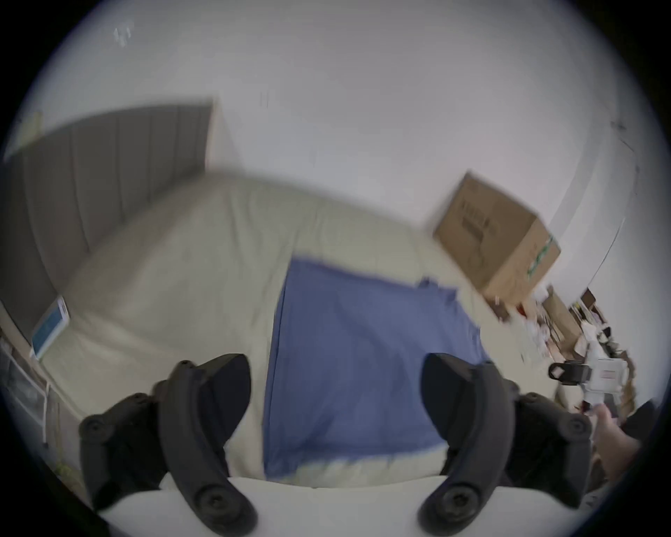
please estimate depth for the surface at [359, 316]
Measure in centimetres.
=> That's 46.0cm.
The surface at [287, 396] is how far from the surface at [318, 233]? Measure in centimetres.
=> It's about 52.2cm.
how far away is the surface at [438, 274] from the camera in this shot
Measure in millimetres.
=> About 811mm.
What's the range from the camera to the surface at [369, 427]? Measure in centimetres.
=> Approximately 27.0cm.
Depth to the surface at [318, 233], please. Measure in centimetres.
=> It's 67.8cm away.
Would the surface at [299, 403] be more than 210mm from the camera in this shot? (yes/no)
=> yes
